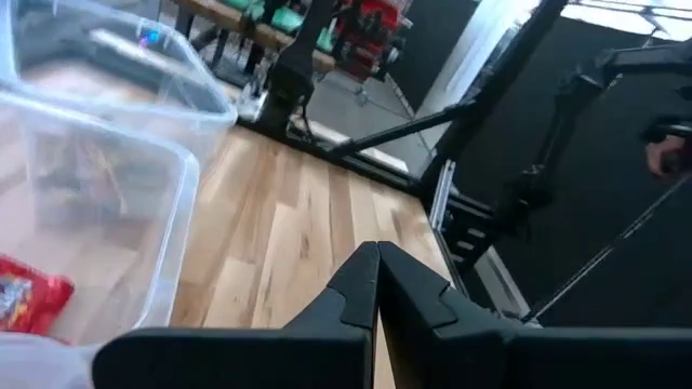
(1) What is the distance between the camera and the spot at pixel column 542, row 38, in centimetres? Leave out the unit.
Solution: 64.3
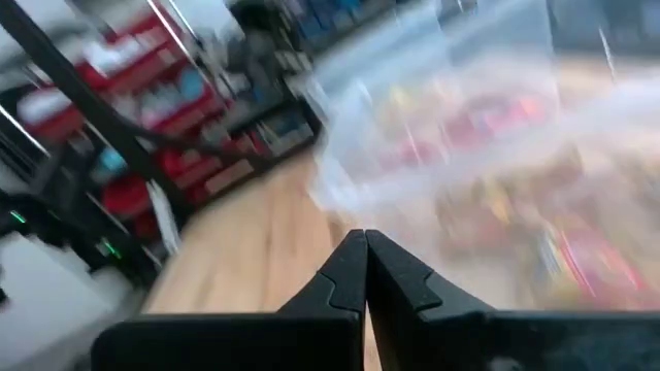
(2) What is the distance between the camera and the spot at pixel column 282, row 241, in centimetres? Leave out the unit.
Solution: 45.0
